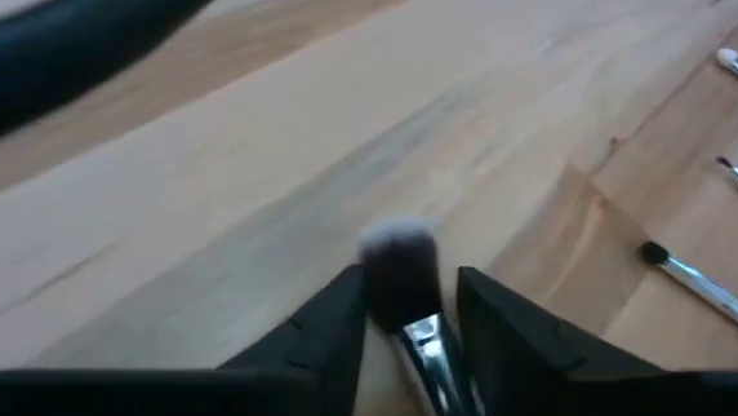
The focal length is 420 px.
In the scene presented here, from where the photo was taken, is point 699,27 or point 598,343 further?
point 699,27

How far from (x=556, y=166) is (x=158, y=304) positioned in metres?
0.12

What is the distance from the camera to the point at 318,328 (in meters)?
0.07

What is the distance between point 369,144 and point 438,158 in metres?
0.02

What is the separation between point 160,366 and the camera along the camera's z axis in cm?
9.2

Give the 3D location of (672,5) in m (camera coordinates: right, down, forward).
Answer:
(0.127, -0.085, 0.173)

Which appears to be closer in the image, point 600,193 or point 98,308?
point 98,308

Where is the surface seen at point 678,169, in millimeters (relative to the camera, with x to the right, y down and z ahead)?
(102, -13, 135)

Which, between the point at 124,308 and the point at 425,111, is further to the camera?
the point at 425,111

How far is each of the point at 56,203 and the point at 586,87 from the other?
16.4 centimetres

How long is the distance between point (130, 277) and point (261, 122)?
52 mm

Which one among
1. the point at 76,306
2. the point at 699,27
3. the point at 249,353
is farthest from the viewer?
the point at 699,27

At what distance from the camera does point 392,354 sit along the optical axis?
0.10 m

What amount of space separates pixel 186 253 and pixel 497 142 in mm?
95

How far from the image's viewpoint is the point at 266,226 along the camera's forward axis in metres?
0.11

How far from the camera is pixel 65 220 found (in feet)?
0.33

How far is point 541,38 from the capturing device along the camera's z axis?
6.06 inches

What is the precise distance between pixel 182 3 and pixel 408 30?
75mm

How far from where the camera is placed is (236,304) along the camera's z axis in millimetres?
99

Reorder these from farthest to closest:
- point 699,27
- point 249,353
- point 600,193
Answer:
point 699,27 → point 600,193 → point 249,353

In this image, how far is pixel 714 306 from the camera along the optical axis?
0.12 metres

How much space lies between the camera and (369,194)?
114mm

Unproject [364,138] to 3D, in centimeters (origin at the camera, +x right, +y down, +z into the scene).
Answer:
(-0.1, -2.0, 12.4)
